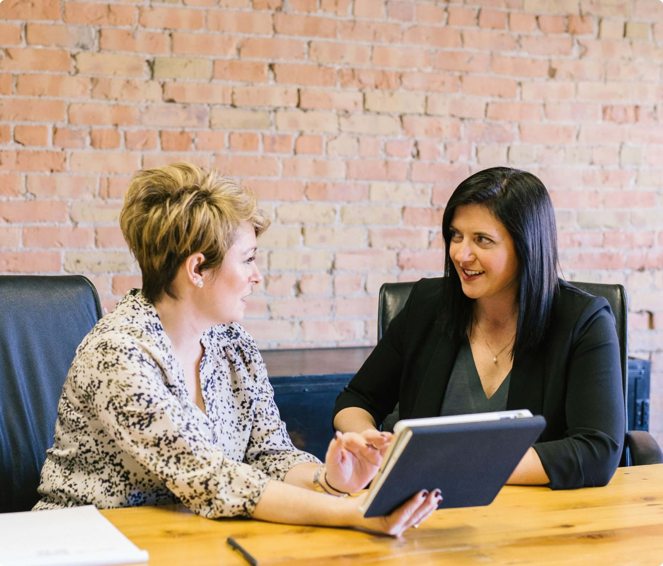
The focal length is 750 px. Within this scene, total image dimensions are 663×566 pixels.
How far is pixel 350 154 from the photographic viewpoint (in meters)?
2.64

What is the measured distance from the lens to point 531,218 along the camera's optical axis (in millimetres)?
1667

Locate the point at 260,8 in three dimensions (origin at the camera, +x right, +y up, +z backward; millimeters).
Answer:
(-238, 923, -2520)

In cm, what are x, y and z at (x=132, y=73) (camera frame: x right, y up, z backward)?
(-65, 68, -244)

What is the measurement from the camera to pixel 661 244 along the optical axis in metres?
2.94

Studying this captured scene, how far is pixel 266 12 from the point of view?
8.29ft

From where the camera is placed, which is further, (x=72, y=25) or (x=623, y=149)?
(x=623, y=149)

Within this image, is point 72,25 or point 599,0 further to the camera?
point 599,0

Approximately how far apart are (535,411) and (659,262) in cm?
159

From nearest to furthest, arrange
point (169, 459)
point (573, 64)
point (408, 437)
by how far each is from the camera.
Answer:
point (408, 437), point (169, 459), point (573, 64)

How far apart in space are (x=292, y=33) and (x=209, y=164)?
530 mm

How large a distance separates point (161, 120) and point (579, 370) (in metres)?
1.58

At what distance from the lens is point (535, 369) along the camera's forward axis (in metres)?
1.66

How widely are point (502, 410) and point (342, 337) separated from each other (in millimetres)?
1121

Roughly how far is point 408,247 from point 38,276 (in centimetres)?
139

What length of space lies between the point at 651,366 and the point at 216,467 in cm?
223

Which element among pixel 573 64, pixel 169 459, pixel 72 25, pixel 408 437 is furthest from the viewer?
pixel 573 64

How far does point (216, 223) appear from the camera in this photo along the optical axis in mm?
1335

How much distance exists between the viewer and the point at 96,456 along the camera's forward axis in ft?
4.26

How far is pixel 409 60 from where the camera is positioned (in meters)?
2.67

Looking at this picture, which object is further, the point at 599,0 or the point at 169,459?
the point at 599,0

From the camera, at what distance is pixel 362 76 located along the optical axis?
2631mm

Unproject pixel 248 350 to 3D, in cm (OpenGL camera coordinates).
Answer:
(-17, -14, -157)
